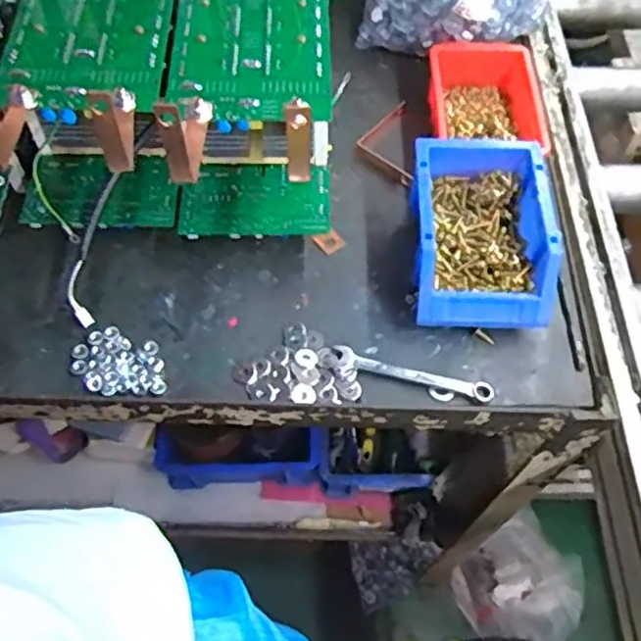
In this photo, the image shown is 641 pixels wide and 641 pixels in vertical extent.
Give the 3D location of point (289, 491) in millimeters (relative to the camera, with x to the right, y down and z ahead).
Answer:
(-40, 224, 894)

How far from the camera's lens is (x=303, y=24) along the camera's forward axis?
0.556 meters

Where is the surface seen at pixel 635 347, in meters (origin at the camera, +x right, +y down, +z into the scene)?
(0.264, 0.023, 0.573)

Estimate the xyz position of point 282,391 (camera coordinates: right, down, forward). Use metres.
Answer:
(-0.029, 0.055, 0.532)

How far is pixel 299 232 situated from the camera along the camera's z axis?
1.884 ft

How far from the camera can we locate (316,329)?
561 millimetres

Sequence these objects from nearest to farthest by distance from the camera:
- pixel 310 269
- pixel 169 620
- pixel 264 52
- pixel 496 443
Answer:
pixel 169 620 < pixel 264 52 < pixel 310 269 < pixel 496 443

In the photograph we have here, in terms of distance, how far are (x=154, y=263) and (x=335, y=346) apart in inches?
7.01

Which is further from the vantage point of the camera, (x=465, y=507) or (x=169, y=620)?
(x=465, y=507)

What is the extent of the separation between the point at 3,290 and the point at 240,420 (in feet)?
0.756

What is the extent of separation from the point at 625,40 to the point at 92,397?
104.5 centimetres

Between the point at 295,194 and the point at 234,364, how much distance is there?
6.02 inches

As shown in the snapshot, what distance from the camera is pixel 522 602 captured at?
3.497 ft

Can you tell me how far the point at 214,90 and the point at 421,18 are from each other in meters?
0.275

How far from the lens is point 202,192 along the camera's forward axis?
0.589m

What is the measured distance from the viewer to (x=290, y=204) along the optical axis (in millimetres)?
576

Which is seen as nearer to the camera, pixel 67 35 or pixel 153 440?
pixel 67 35

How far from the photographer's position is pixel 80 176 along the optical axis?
0.582m

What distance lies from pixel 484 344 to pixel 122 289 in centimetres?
30.5

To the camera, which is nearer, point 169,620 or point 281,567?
point 169,620

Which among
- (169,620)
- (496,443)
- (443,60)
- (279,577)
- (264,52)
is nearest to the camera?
(169,620)

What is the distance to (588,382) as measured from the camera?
1.778 ft

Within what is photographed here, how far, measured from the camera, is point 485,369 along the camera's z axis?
546 millimetres
